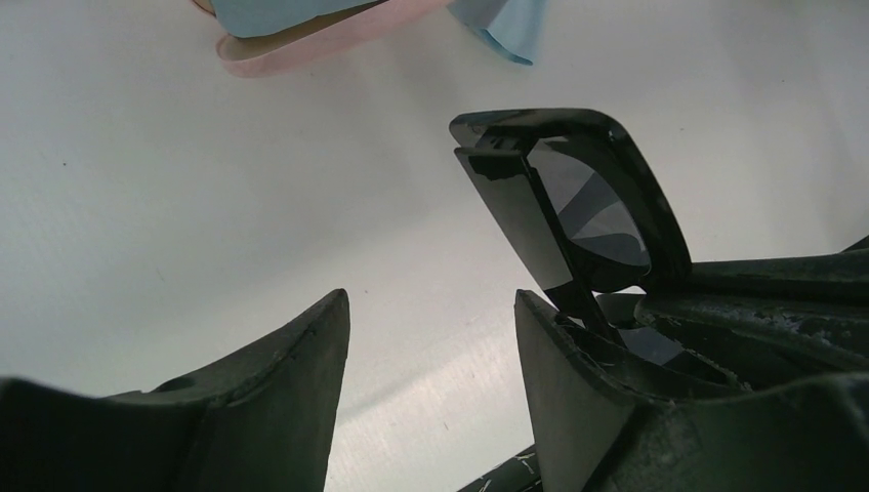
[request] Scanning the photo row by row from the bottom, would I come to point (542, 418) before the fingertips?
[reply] Yes
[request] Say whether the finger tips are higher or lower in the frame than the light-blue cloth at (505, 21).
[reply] Lower
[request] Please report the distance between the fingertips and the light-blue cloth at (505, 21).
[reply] About 185 mm
